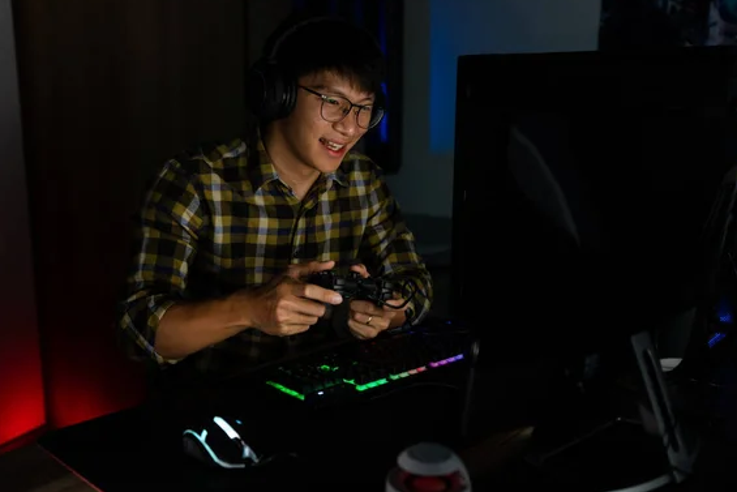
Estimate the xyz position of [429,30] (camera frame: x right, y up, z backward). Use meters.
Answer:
(0.19, 0.67, -2.31)

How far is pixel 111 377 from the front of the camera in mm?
2120

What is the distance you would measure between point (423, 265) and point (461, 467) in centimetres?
83

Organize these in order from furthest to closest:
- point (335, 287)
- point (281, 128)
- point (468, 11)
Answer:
point (468, 11) > point (281, 128) > point (335, 287)

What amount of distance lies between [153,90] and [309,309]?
1.16 metres

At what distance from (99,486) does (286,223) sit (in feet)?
2.28

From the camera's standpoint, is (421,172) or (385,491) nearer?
(385,491)

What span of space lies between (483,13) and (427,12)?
0.57 ft

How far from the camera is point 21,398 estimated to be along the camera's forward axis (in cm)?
214

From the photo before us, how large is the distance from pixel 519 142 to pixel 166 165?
0.76 metres

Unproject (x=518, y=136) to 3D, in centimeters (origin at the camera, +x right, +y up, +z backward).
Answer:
(15, 11, -77)

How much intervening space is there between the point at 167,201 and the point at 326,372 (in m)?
0.45

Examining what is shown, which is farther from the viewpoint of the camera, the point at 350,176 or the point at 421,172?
the point at 421,172

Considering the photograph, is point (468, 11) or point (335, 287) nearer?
point (335, 287)

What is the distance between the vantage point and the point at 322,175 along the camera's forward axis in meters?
1.46

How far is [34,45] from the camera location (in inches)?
76.4

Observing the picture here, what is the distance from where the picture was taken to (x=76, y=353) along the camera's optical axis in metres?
2.12

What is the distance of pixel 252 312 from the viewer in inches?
42.6

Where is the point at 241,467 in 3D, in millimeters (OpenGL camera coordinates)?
(-140, -245, -824)

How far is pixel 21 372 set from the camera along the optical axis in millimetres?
2128

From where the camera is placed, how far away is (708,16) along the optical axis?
208cm

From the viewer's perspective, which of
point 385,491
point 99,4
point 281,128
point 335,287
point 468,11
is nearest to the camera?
point 385,491

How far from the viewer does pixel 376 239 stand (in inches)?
60.8
